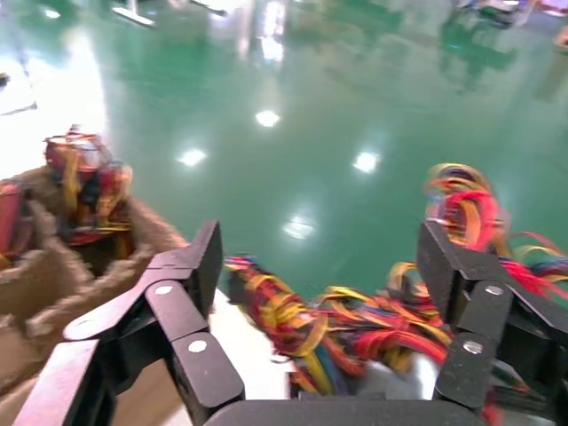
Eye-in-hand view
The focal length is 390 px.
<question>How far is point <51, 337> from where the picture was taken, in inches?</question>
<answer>I'd estimate 14.9 in.</answer>
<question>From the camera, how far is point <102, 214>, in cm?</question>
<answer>It's 44.6 cm away.</answer>
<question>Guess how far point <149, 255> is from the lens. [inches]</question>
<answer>Point <149, 255> sits about 17.5 in away.</answer>
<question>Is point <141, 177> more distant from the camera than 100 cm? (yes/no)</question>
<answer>Yes</answer>
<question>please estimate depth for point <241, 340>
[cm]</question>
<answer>It's 62.1 cm away.</answer>
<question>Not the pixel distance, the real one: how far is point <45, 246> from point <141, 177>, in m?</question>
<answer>It comes to 1.561 m.</answer>
